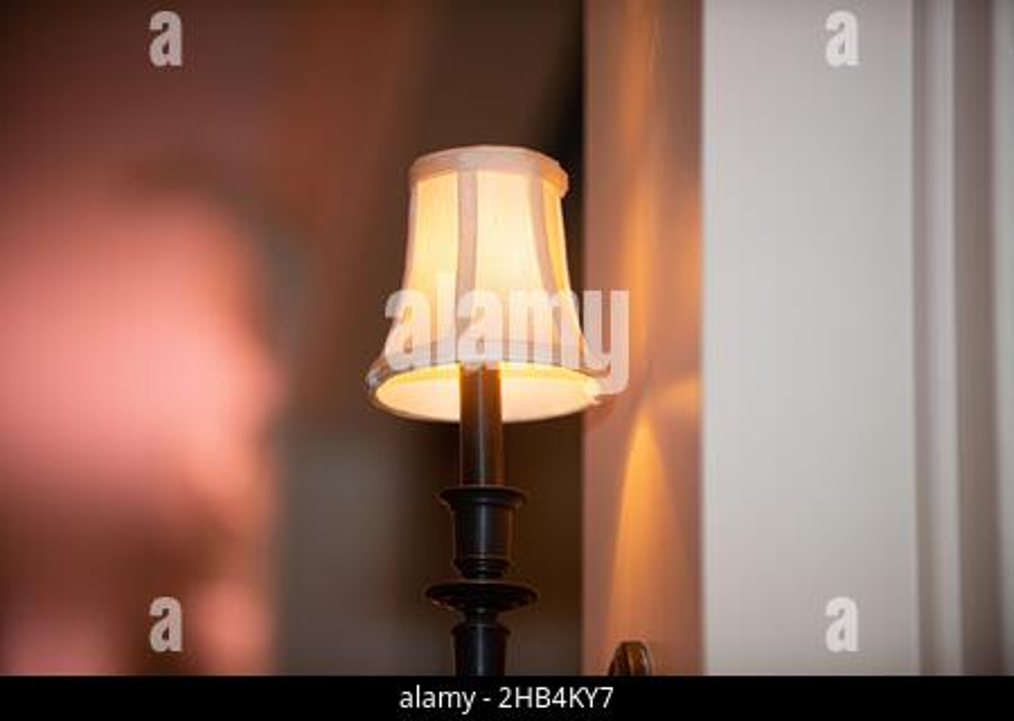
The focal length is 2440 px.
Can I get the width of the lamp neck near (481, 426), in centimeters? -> About 2.3 centimeters.
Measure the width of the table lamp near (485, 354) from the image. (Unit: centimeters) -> Something like 11.8 centimeters.
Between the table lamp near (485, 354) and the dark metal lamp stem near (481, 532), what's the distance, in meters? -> I'd say 0.103 meters.
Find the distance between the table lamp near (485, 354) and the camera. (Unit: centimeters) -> Estimated at 134.7 centimeters.
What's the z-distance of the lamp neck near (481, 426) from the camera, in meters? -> That's 1.394 meters.
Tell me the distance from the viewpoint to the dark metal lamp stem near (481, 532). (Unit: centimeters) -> 137.3 centimeters, roughly.
